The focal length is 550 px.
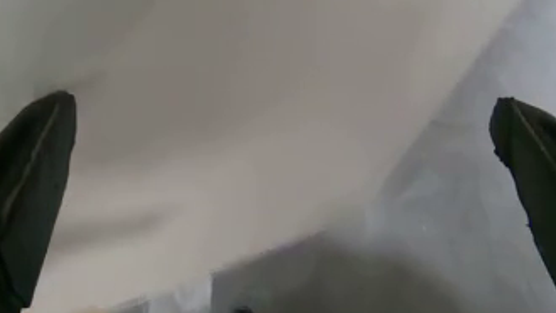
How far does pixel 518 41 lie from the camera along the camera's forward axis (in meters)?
0.641

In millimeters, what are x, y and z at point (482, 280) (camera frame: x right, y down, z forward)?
(234, 141, 654)

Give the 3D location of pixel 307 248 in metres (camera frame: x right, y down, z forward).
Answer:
(0.038, 0.120, 0.740)

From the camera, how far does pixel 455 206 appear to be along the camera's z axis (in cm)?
66.6

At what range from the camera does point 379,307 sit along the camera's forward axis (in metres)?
0.696

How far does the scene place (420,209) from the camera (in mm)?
684

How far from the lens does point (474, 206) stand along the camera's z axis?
0.658m

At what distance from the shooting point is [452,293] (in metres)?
0.668

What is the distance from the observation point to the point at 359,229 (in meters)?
0.705

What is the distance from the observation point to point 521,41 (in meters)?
0.639

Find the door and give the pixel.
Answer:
(218,24)
